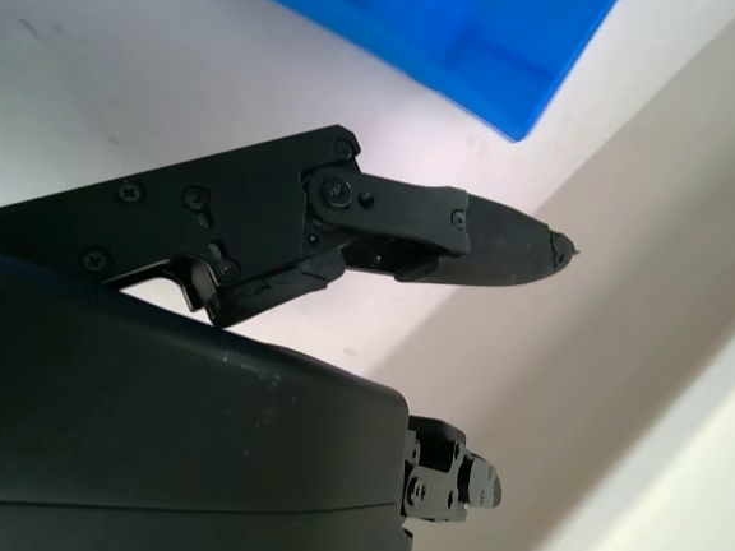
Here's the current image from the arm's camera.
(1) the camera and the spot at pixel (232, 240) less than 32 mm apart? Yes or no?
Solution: No.
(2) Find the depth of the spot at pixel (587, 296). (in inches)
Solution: Roughly 21.8 in.
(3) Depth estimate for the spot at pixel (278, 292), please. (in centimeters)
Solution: 8.3 cm, roughly.
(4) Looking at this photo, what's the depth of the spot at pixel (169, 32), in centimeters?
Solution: 20.1 cm, roughly.
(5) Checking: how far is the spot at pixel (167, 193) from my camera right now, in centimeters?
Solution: Depth: 7.4 cm.
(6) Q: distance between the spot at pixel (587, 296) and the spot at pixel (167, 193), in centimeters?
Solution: Around 55.4 cm, point to point.
